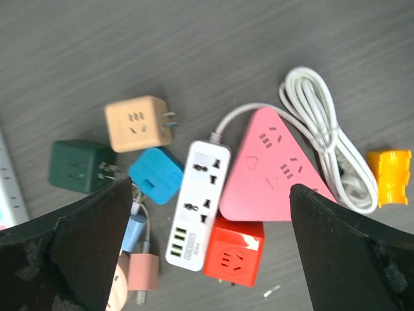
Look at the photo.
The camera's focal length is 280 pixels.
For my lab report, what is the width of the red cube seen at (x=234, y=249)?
Somewhere near 5.8 cm.
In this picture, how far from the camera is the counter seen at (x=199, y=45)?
35.1 cm.
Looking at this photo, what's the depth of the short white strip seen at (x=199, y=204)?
It's about 33.8 cm away.
